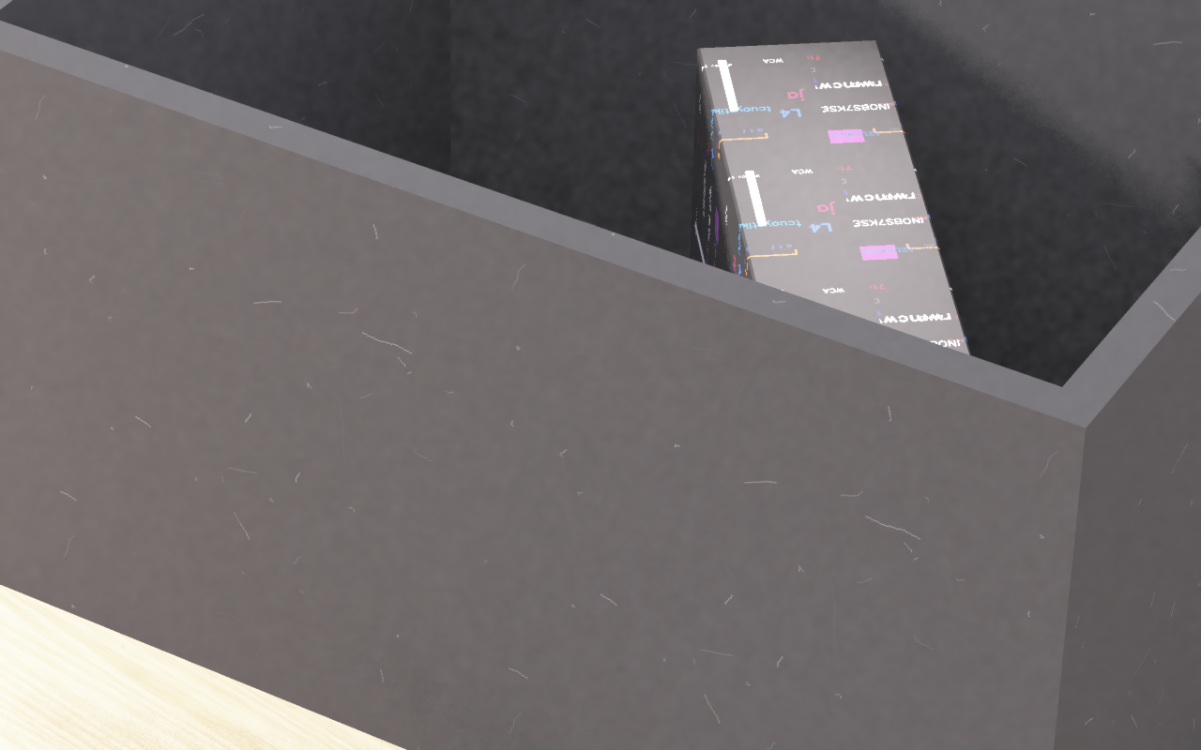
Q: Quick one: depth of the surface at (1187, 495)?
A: 1.37 m
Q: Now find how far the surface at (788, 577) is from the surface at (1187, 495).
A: 0.12 m
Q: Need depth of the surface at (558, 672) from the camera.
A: 1.43 m
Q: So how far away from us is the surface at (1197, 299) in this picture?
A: 1.32 m
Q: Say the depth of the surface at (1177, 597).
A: 1.40 m
